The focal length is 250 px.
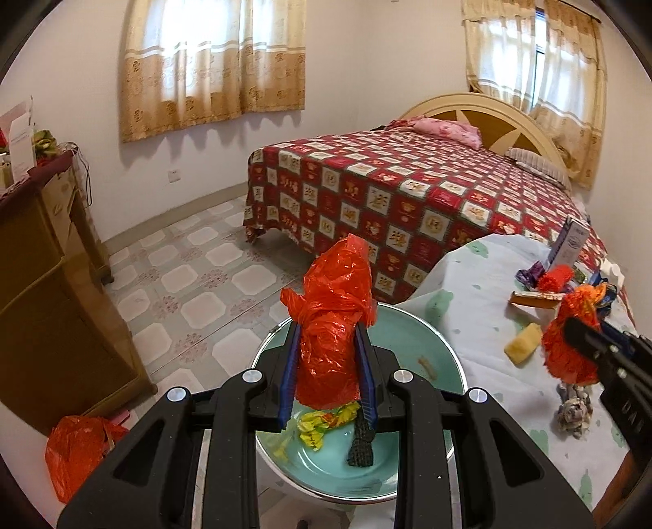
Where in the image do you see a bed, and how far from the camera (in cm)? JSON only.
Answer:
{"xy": [408, 191], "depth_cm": 67.1}

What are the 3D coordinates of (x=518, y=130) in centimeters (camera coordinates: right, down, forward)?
(176.4, -125.8, 152.9)

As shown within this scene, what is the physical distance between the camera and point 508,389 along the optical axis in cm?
18.8

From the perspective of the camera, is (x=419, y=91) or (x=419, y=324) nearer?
(x=419, y=324)

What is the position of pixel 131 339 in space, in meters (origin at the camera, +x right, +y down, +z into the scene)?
(-0.769, 0.286, 0.742)

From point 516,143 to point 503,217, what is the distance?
6.375 ft

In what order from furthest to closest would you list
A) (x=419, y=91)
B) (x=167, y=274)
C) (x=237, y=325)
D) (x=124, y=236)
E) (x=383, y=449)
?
(x=419, y=91) > (x=124, y=236) > (x=167, y=274) > (x=237, y=325) > (x=383, y=449)

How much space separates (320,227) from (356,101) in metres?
2.325

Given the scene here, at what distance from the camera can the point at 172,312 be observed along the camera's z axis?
0.986 metres

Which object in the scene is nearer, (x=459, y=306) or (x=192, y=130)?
(x=459, y=306)

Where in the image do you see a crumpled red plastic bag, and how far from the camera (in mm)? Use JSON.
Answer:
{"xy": [332, 322], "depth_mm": 110}

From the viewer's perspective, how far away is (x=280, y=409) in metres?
0.066

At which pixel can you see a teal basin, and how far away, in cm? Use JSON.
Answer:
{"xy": [432, 346], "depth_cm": 25.6}

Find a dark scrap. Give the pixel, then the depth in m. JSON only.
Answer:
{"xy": [361, 442], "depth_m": 0.326}

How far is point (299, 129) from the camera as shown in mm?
2122

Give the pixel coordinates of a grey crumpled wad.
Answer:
[575,411]

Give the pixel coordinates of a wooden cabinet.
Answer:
[45, 285]

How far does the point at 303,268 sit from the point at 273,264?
164 mm

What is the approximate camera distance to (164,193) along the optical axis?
57.36 inches

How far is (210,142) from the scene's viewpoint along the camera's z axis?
154.1 centimetres

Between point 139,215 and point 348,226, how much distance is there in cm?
148.0

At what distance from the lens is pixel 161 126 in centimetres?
114.8

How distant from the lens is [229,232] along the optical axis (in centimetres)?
152.9
